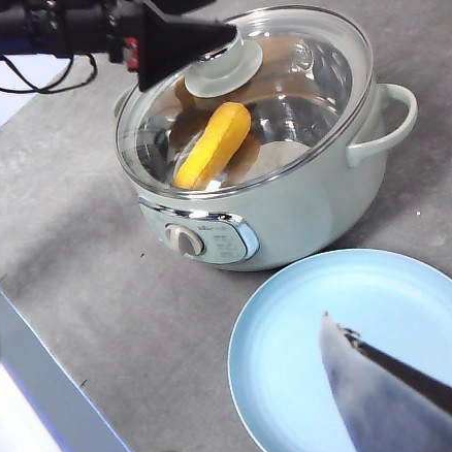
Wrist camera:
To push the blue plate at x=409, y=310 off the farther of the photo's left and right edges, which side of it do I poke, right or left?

right

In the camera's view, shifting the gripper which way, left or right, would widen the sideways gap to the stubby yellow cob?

left

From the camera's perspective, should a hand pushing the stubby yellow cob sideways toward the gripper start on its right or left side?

right

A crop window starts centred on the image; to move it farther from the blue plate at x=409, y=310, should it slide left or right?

left

